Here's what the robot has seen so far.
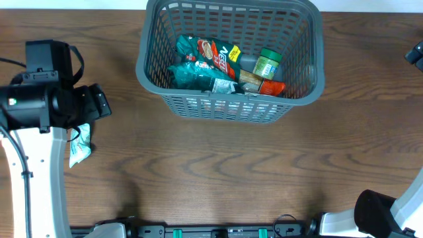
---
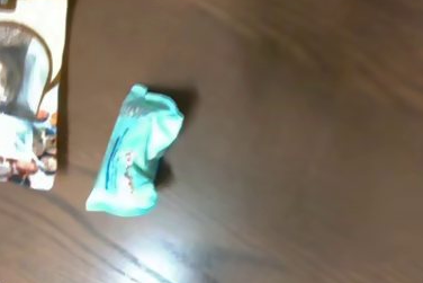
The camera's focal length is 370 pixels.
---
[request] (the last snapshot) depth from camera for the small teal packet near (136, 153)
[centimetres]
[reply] 31.8 centimeters
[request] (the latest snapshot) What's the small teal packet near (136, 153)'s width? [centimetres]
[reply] 5.0 centimeters
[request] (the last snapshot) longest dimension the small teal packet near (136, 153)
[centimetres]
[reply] 12.1 centimeters
